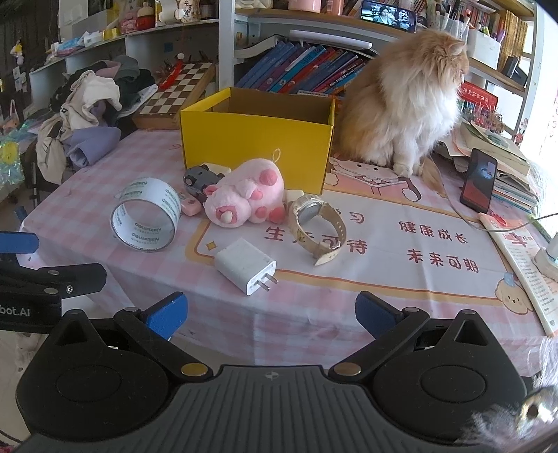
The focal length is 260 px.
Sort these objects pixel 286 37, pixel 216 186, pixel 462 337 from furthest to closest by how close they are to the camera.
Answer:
pixel 286 37, pixel 216 186, pixel 462 337

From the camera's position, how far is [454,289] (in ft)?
0.907

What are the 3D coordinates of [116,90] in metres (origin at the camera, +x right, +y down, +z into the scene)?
(-0.422, -0.389, 0.543)

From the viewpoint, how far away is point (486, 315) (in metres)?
0.243

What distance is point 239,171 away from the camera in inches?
12.91

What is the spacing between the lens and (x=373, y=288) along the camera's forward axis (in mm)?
280

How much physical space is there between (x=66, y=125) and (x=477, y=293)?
3.127 feet

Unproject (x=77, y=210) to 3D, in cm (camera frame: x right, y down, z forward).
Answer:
(-33.0, -3.8, 35.5)

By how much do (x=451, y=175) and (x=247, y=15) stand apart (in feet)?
2.359

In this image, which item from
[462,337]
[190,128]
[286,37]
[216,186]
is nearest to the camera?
[462,337]

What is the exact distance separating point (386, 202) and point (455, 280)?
18.1 cm

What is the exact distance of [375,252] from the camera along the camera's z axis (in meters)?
0.323

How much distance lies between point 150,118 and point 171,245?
0.464 metres

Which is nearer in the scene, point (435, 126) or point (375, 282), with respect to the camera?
point (375, 282)

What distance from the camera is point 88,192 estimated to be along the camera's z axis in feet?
1.291

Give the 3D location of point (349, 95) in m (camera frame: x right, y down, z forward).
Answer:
(0.176, -0.306, 0.505)

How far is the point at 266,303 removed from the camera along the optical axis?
26.1cm

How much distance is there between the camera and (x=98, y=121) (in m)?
0.529

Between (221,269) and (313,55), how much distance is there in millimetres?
686

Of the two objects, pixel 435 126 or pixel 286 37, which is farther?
pixel 286 37

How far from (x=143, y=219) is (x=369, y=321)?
33.4 centimetres

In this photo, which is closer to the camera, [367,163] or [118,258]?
[118,258]

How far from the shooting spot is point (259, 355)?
1.068 feet
